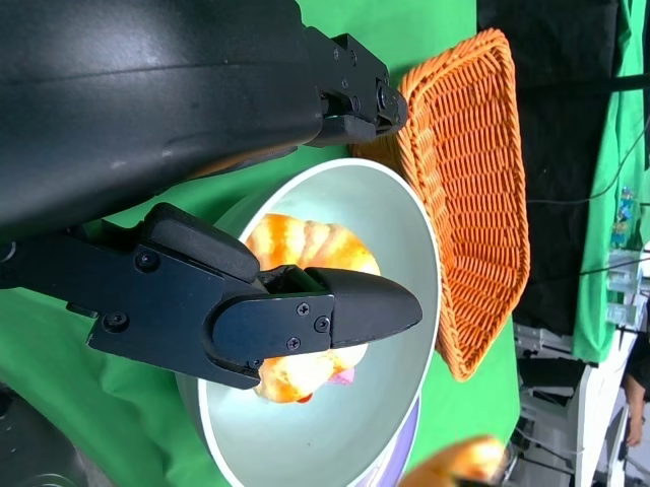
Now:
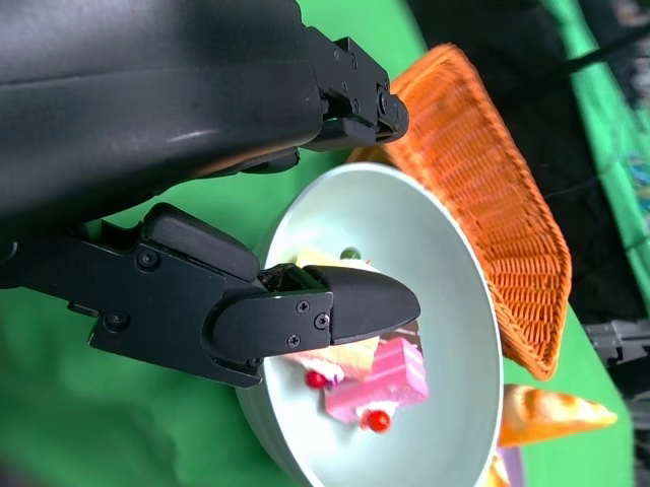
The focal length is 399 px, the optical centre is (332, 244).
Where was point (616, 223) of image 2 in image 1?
[584, 247]
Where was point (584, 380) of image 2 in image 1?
[495, 377]
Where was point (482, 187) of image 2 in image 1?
[476, 185]
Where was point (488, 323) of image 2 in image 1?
[429, 325]
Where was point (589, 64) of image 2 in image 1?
[628, 90]
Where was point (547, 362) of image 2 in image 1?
[469, 366]
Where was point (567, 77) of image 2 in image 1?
[604, 92]
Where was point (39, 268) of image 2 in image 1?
on the gripper
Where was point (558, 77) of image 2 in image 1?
[595, 90]
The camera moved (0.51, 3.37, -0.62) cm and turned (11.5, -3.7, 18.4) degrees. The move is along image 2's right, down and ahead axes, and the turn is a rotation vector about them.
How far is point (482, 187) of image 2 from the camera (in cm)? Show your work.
Match in image 1: (476, 185)
Lens distortion: small
Without the rotation = (476, 185) rotated by (-11.5, 3.7, -18.4) degrees = (489, 217)
Shift in y = 217 - 187 = 30 px
Pixels from centre = 217 - 244 = -27 px
Depth = (focal length * move down - pixels from centre * move ahead) / shift = (399 * 3.37 - (-27) * (-0.62)) / 30 = (1344.63 - 16.74) / 30 = 1327.89 / 30 = 44.3 cm
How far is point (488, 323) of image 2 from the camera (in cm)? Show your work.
Match in image 1: (429, 325)
Lens distortion: small
Without the rotation = (429, 325) rotated by (-11.5, 3.7, -18.4) degrees = (498, 371)
Shift in y = 371 - 323 = 48 px
Pixels from centre = 371 - 244 = 127 px
Depth = (focal length * move down - pixels from centre * move ahead) / shift = (399 * 3.37 - 127 * (-0.62)) / 48 = (1344.63 - (-78.74)) / 48 = 1423.37 / 48 = 29.7 cm
